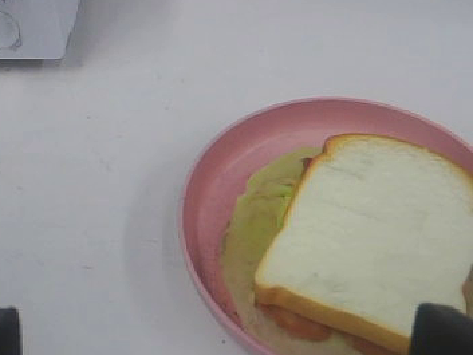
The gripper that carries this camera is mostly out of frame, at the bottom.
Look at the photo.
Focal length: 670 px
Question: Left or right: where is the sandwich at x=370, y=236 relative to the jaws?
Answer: Right

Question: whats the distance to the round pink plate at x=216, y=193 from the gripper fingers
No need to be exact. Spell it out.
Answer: Thirty-two centimetres

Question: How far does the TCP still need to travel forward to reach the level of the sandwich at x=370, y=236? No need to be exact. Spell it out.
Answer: Twenty-three centimetres

